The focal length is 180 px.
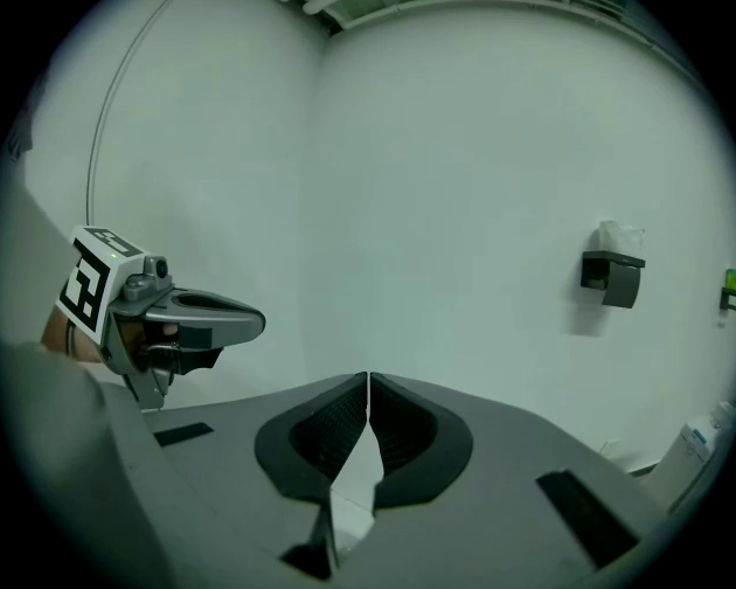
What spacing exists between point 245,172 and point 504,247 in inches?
33.78

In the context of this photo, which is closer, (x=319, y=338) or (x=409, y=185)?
(x=409, y=185)

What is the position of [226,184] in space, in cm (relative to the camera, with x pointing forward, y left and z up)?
(41.4, 45.3, 34.7)

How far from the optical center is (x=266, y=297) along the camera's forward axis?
62.0cm

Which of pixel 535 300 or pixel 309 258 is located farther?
pixel 309 258

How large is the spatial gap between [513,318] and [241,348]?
891 mm

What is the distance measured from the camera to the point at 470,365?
50.6 centimetres

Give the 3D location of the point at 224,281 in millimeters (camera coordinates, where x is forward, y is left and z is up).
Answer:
(474, 456, 40)

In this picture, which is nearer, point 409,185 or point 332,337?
point 409,185

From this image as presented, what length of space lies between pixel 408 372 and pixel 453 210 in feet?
1.86

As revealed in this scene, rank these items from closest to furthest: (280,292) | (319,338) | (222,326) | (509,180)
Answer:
(222,326) < (509,180) < (280,292) < (319,338)

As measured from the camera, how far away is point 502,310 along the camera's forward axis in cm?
44.2

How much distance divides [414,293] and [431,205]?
11.31 inches

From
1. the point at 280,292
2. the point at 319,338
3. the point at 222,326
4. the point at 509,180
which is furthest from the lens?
the point at 319,338

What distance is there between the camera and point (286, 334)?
0.72 m

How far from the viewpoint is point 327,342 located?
76.4 cm

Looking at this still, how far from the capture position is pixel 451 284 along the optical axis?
503mm

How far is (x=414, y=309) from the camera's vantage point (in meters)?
0.57

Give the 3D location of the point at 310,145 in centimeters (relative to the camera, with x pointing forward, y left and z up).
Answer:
(65.2, 27.4, 69.4)

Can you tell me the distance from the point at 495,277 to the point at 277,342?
82.2 centimetres

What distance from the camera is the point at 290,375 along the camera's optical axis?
2.444ft

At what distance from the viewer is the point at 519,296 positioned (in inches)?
16.32

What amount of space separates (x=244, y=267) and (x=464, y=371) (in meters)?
0.82
